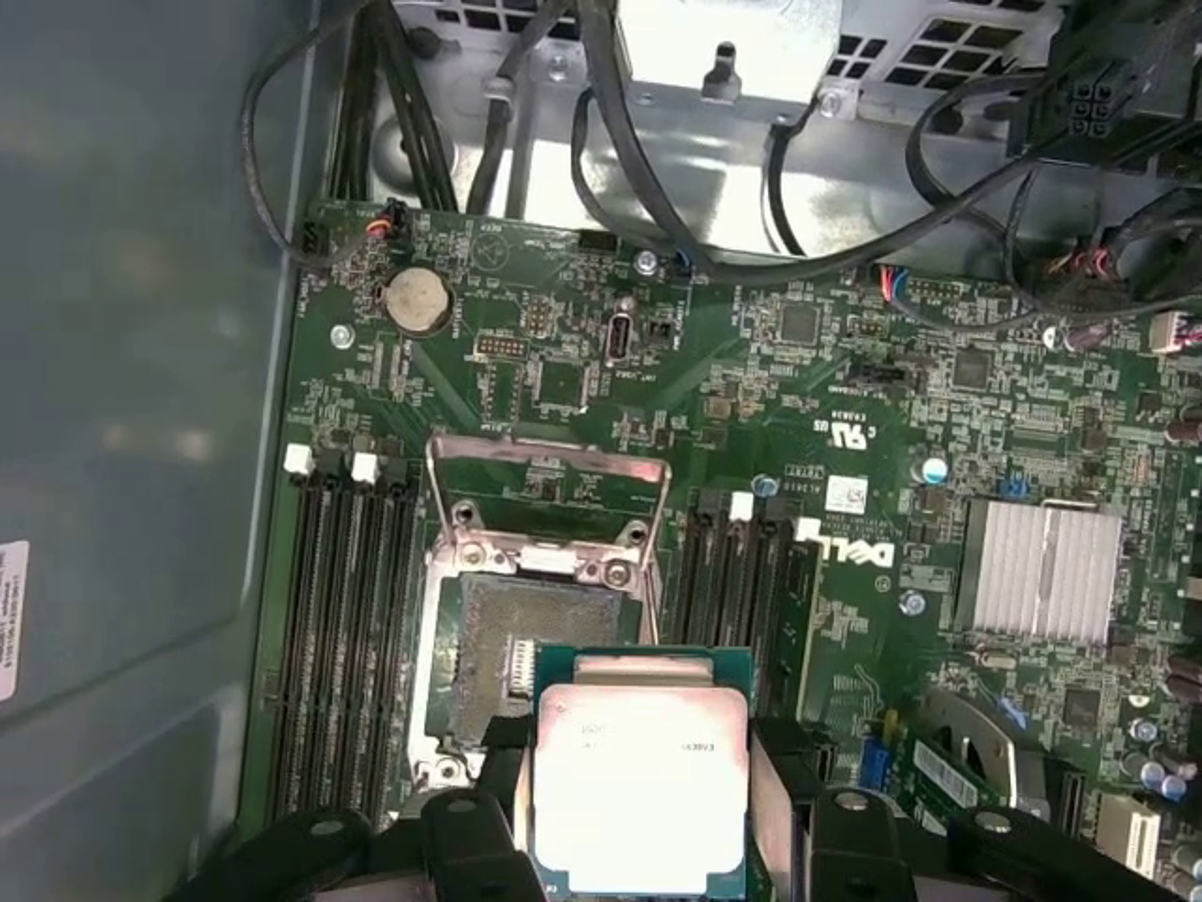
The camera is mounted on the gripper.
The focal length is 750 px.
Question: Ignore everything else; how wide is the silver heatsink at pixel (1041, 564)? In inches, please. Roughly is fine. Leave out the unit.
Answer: 2

